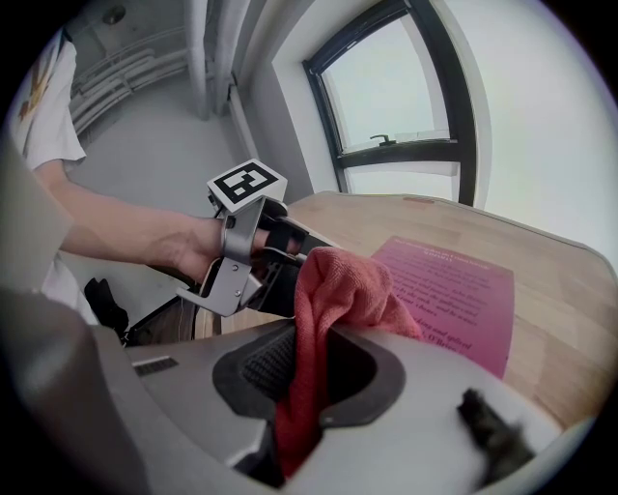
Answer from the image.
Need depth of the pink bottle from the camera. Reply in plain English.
I don't see the pink bottle anywhere in the frame.
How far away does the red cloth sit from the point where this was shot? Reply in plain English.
9.5 centimeters or so.
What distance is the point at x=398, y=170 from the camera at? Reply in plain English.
Estimated at 78.0 centimeters.
